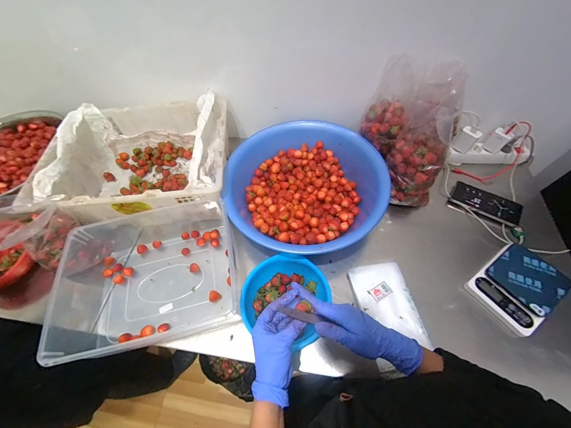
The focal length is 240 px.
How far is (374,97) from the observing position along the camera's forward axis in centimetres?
68.1

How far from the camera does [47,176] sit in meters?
0.592

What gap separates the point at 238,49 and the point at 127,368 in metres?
1.419

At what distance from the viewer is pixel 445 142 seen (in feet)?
1.836

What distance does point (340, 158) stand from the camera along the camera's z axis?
73.0 centimetres

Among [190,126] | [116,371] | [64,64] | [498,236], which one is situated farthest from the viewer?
[116,371]

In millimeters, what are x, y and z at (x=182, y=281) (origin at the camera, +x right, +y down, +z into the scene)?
(-260, 171, 606)

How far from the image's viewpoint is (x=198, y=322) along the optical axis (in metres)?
0.549

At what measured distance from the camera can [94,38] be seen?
82.2cm

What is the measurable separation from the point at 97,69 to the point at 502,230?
1.414 metres

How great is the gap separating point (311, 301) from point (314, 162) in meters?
0.451

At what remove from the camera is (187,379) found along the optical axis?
1108mm

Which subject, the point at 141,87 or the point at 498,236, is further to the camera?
the point at 141,87

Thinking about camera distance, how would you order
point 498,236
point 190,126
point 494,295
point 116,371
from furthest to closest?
point 116,371
point 190,126
point 498,236
point 494,295

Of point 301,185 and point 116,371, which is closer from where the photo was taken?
point 301,185

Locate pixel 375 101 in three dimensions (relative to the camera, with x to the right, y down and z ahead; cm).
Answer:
(25.5, -32.0, 68.6)

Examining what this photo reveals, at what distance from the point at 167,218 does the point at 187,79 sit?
1.939ft

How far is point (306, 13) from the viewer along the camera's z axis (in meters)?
0.648

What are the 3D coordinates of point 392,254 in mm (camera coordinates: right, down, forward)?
(274, 106, 619)

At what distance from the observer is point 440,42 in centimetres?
52.8

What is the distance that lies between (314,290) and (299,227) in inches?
5.86

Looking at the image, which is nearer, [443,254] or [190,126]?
[443,254]

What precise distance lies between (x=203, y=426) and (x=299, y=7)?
5.124ft
